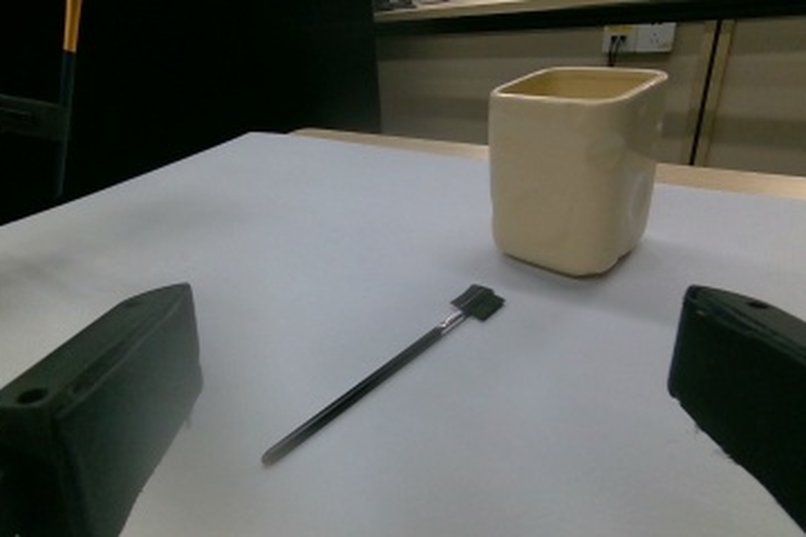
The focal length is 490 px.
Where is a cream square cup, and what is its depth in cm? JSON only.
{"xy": [576, 117], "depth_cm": 25.0}
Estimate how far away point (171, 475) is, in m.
0.21
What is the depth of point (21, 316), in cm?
35.0
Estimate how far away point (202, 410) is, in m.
0.25
